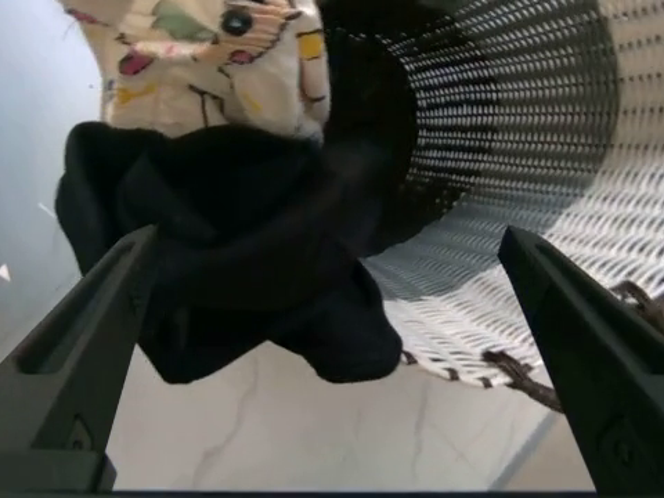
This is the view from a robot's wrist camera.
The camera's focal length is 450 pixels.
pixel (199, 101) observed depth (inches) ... 7.2
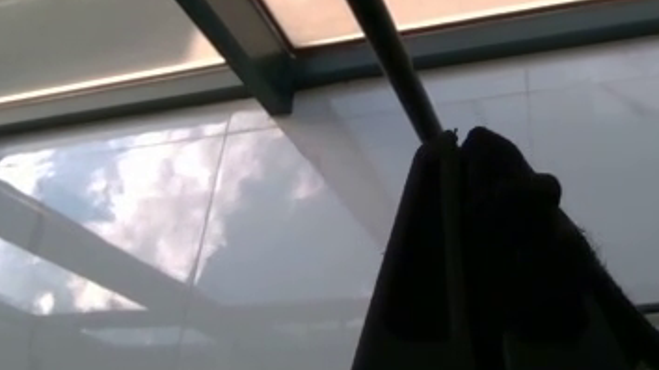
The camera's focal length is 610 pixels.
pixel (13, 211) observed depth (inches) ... 71.1
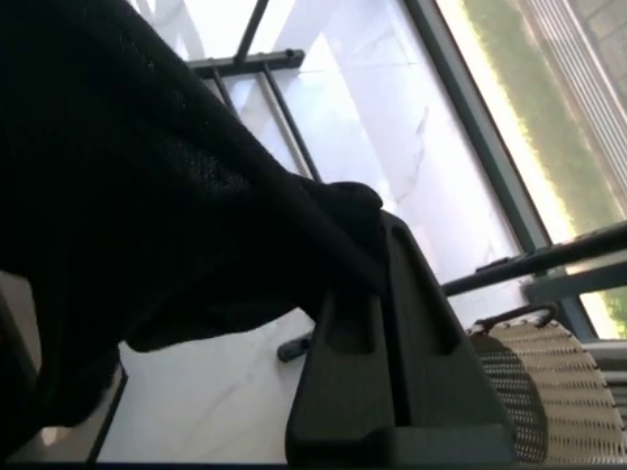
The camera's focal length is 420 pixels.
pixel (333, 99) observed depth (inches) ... 48.8
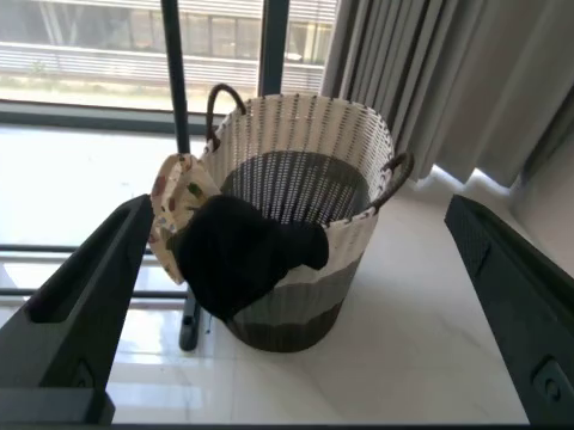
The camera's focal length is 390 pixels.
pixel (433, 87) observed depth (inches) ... 47.8
